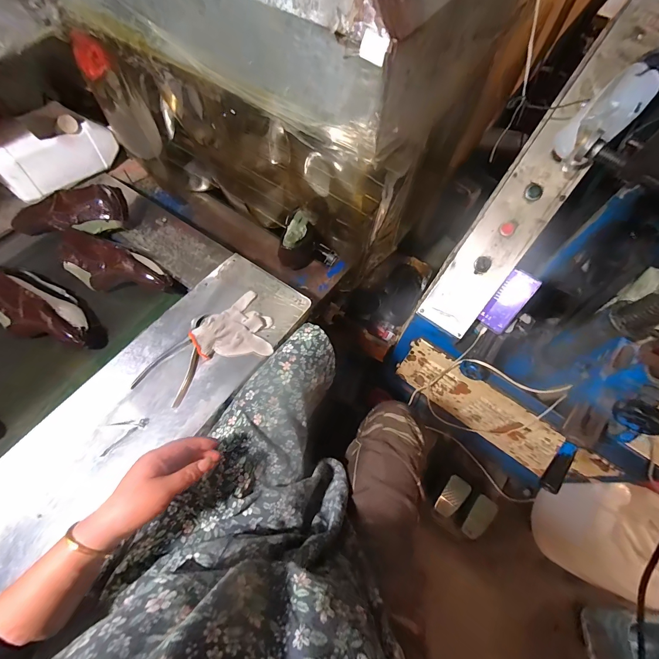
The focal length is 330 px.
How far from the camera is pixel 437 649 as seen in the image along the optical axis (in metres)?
1.028

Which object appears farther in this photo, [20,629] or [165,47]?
[165,47]

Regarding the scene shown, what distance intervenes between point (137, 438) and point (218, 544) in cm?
24.0

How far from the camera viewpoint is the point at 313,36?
1.315ft

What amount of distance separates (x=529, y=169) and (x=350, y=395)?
0.940 m

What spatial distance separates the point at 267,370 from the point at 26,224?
2.298ft

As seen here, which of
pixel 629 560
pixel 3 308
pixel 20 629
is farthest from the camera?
pixel 629 560

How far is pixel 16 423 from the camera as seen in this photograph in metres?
0.588

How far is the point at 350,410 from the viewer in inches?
52.47

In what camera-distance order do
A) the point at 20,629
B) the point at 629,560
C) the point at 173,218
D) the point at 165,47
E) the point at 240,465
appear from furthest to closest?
1. the point at 629,560
2. the point at 173,218
3. the point at 165,47
4. the point at 240,465
5. the point at 20,629

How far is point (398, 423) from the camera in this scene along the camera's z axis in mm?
643

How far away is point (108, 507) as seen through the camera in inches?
13.82

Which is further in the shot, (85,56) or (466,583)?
(466,583)

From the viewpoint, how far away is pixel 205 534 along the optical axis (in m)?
0.444

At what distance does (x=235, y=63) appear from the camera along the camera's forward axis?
50.4 cm

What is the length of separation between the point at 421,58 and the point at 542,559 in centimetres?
154.8

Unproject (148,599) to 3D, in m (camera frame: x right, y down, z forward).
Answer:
(-0.145, 0.216, 0.263)

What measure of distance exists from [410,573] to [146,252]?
31.26 inches

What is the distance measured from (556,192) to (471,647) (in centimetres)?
132.2

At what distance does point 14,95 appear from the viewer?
2.699ft

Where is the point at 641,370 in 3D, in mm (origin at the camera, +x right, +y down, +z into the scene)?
(428, 57, 452)

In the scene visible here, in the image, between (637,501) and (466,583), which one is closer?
(637,501)

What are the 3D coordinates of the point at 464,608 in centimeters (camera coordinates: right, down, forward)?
(43.7, 90.3, 106.6)
